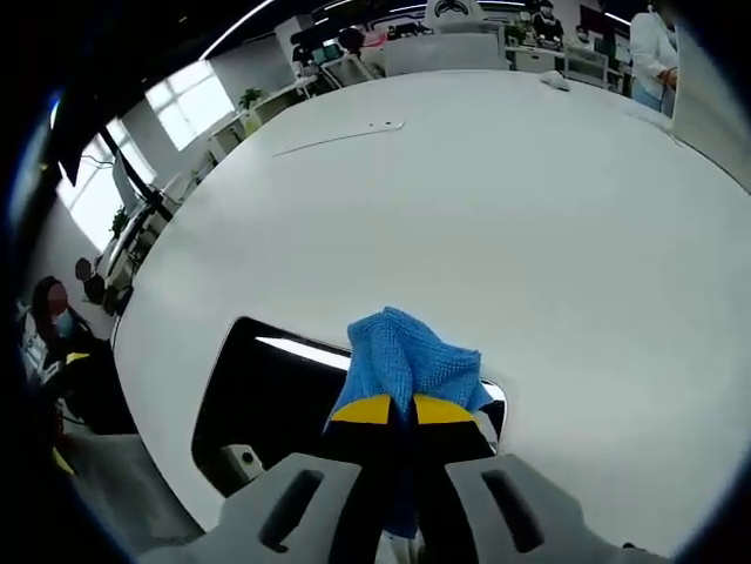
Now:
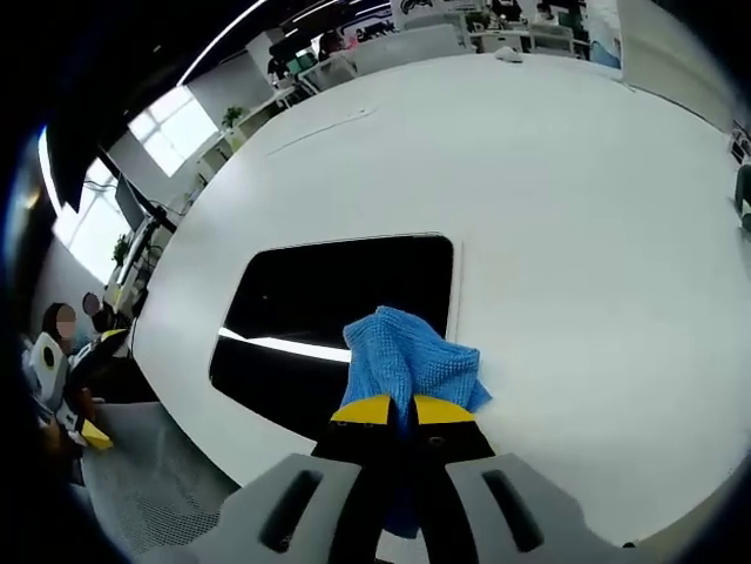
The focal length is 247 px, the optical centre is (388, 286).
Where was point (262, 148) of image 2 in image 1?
[269, 146]
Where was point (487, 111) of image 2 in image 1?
[547, 161]
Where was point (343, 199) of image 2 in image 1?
[357, 268]
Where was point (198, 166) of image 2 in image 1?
[209, 144]
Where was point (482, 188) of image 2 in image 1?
[547, 303]
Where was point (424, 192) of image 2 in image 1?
[471, 292]
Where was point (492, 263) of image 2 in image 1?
[539, 428]
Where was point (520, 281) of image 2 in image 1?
[561, 451]
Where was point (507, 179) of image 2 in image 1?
[576, 291]
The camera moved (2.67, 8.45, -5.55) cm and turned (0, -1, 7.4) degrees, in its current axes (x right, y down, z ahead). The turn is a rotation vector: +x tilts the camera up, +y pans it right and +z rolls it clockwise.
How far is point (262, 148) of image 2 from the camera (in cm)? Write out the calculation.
Same point in image 1: (269, 146)
Lens distortion: too large to triangulate
Depth ~ 58.1 cm
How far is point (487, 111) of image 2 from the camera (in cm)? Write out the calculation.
Same point in image 1: (547, 161)
Lens distortion: too large to triangulate
Depth ~ 27.3 cm
